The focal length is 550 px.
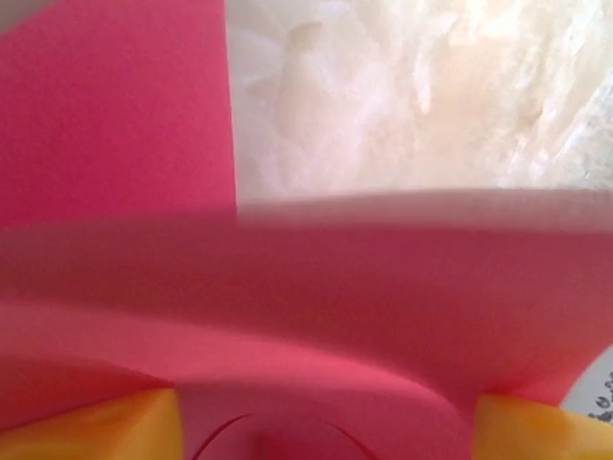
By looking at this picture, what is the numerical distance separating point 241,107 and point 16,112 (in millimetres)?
41

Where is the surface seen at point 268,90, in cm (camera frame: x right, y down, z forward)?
(-0.7, -2.6, 10.1)

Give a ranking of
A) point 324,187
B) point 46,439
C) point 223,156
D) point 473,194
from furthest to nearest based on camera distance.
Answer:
1. point 473,194
2. point 324,187
3. point 223,156
4. point 46,439

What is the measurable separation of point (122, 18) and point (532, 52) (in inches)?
5.82

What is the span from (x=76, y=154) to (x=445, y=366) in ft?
0.210

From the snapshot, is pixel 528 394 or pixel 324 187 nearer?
pixel 528 394

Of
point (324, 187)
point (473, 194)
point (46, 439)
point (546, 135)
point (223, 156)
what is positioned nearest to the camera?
point (46, 439)

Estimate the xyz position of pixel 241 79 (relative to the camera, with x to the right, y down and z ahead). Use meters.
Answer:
(-0.011, -0.026, 0.096)

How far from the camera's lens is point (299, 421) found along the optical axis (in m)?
0.114

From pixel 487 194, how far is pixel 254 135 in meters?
0.126

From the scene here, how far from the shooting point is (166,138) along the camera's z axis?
0.270ft

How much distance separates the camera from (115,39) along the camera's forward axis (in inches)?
2.82

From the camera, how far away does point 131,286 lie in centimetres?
7.9

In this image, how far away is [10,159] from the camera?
2.63 inches

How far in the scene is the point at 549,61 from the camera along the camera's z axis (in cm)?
19.2

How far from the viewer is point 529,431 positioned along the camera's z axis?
7.5 centimetres

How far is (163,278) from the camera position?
80 mm

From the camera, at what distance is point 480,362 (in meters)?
0.086

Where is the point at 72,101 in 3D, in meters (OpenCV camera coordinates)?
(-0.029, -0.016, 0.069)

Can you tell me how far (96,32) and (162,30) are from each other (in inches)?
0.39

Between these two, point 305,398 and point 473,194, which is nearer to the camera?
point 305,398

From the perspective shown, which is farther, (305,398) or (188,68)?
(305,398)

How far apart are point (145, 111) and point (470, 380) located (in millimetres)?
65
